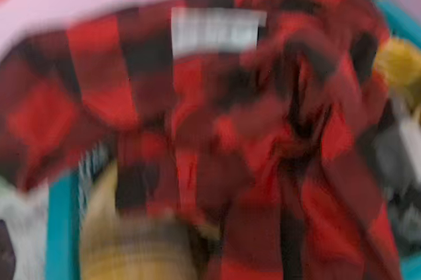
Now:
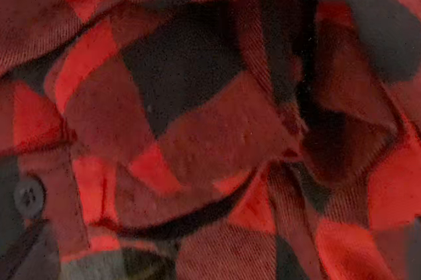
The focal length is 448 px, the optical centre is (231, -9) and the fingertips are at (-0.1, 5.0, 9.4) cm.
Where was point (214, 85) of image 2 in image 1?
[251, 105]
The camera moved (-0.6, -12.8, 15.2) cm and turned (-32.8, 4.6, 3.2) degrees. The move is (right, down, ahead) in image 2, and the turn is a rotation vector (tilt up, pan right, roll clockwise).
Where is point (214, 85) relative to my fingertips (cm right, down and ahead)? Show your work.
Same point in image 1: (251, 105)
Lens distortion: small
Corrected for the turn = (251, 105) rotated by (32.8, -4.6, -3.2) degrees = (213, -159)
Parallax in y = -159 - 85 = -244 px
Pixels from centre = -159 - (-9) = -150 px
Depth = (focal length × move down - pixels from centre × move ahead) / parallax = (448 × (-12.8) - (-150) × 15.2) / (-244) = (-5734.4 - (-2280)) / (-244) = -3454.4 / (-244) = 14.2 cm
Right of the camera ≈ -0.5 cm
Down from the camera ≈ 2.8 cm
From the fingertips = (right, down, depth) - fingertips = (-0.5, 2.8, 14.2) - (-0.1, 5.0, 9.4) = (-0.4, -2.2, 4.8) cm
Between the fingers? no
